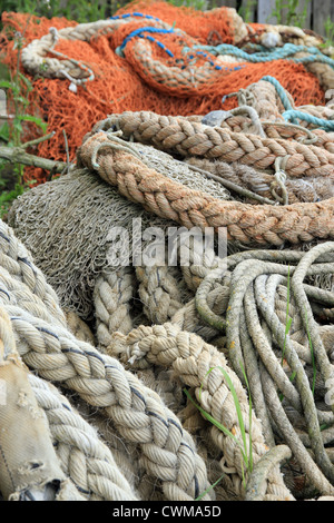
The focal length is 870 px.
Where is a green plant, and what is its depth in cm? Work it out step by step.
Location: (241, 422)
Endpoints: (218, 366), (245, 485)
Size in the image = sqrt((245 - 218)^2 + (485 - 366)^2) = 122 px
Actual size: about 21.1 cm
Depth = focal length * actual size / size in the image = 870 * 21.1 / 122 = 150.5 cm
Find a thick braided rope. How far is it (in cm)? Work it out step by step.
Location: (204, 384)
Endpoints: (148, 328), (291, 497)
Size in the image = sqrt((291 - 148)^2 + (497 - 328)^2) = 221 px
Actual size: about 42.1 cm
Depth = focal length * actual size / size in the image = 870 * 42.1 / 221 = 165.7 cm
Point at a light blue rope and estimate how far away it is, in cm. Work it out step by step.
Location: (280, 92)
Endpoints: (267, 76), (292, 109)
Size in the image = sqrt((292 - 267)^2 + (109 - 76)^2) = 41 px
Actual size: about 12.7 cm
Depth = focal length * actual size / size in the image = 870 * 12.7 / 41 = 269.5 cm
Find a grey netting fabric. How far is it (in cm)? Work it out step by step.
Location: (87, 224)
Endpoints: (33, 257), (185, 166)
Size in the image = sqrt((185 - 33)^2 + (257 - 166)^2) = 177 px
Actual size: about 41.9 cm
Depth = focal length * actual size / size in the image = 870 * 41.9 / 177 = 205.9 cm
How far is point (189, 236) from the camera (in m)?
1.972
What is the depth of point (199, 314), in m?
1.817
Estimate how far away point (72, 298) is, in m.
2.009
